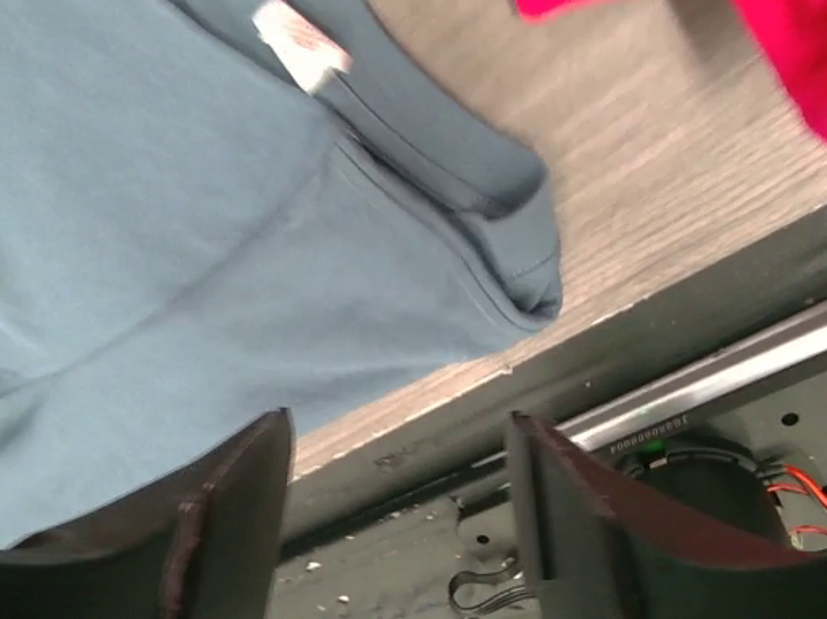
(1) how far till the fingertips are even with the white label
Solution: about 12.6 cm
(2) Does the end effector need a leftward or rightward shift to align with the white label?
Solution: left
